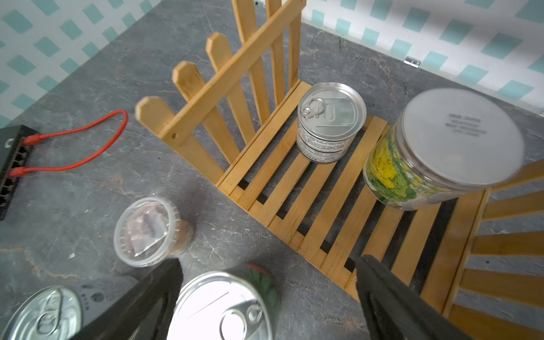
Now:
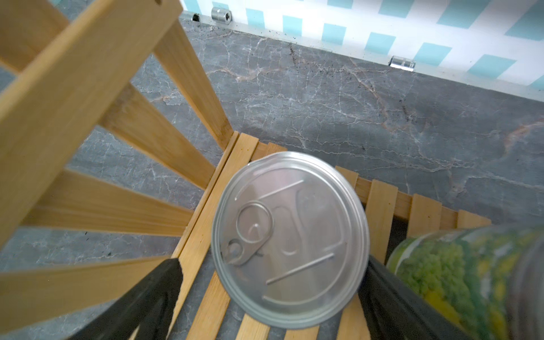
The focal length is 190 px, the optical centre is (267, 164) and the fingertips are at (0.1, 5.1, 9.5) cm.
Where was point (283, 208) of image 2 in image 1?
[331, 105]
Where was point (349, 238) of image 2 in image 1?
[356, 122]
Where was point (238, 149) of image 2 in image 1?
[299, 88]
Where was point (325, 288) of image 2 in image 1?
[341, 133]
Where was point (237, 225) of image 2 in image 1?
[309, 104]
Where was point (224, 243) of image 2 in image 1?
[303, 108]
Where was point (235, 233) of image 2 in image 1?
[308, 106]
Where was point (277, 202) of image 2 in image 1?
[329, 102]
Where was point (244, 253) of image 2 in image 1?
[310, 114]
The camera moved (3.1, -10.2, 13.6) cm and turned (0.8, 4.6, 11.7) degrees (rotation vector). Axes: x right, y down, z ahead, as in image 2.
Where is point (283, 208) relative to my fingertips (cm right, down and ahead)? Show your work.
Same point in image 1: (331, 105)
Lens distortion: small, but non-square pixels can throw off triangulation
Depth by eye ≈ 9.8 cm
Right of the camera ≈ 0.8 cm
Down from the camera ≈ 2.1 cm
From the fingertips = (right, down, depth) − fingertips = (0.8, 2.1, 9.8) − (0.1, 5.1, 9.5) = (0.7, -3.0, 0.3) cm
Between the fingers? no
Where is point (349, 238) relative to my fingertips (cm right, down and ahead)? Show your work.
Same point in image 1: (356, 122)
Lens distortion: small
Without the rotation = (356, 122) rotated by (-0.8, -4.6, -11.7) degrees = (328, 111)
Shift in y = 111 − 238 = -127 px
Pixels from centre = 111 − 164 = -53 px
Depth = (focal length × move down − pixels from centre × move ahead) / shift = (190 × (-10.2) − (-53) × 13.6) / (-127) = (-1938 − (-720.8)) / (-127) = -1217.2 / (-127) = 9.6 cm
Right of the camera ≈ 4.1 cm
Down from the camera ≈ 3.5 cm
From the fingertips = (right, down, depth) − fingertips = (4.1, 3.5, 9.6) − (0.1, 5.1, 9.5) = (4.0, -1.6, 0.1) cm
Between the fingers? maybe
